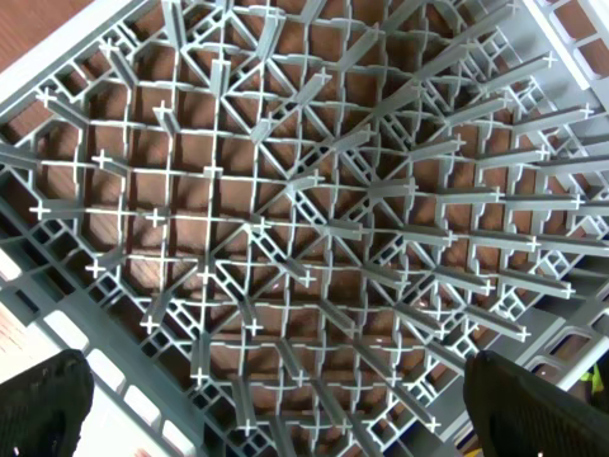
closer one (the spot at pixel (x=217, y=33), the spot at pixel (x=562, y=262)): The spot at pixel (x=217, y=33).
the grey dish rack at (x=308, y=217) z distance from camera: 15.3 inches.
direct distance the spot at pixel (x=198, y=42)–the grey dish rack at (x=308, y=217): 7.3 inches.
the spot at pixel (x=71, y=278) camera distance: 13.4 inches.
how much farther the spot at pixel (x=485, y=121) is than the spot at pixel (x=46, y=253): 3.5 inches.
